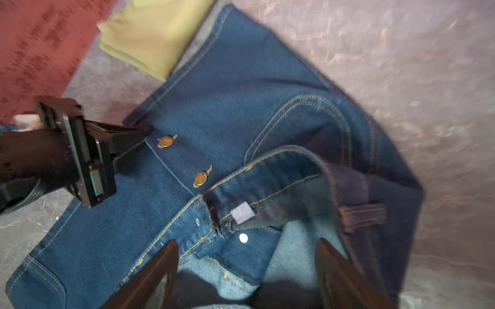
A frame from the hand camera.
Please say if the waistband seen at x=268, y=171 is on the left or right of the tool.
Right.
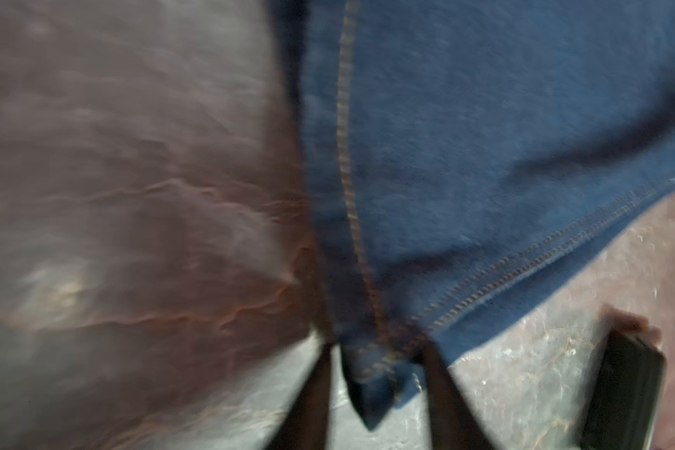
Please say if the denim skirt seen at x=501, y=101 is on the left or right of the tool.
Right.
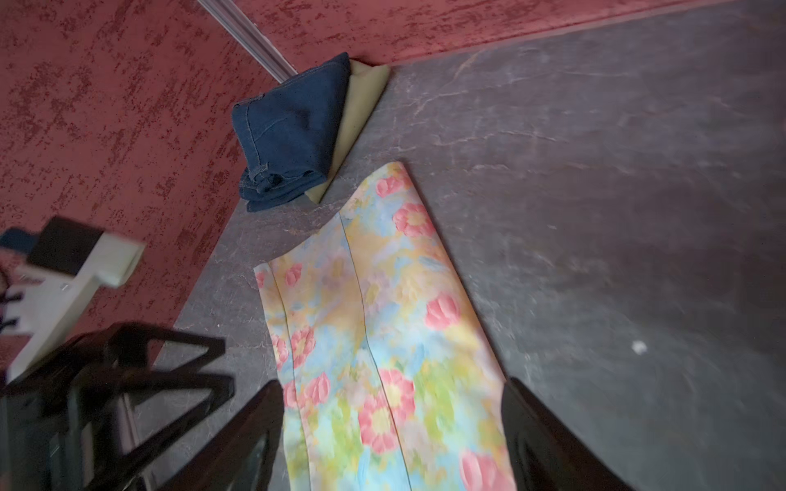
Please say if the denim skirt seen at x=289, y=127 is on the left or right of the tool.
Left.
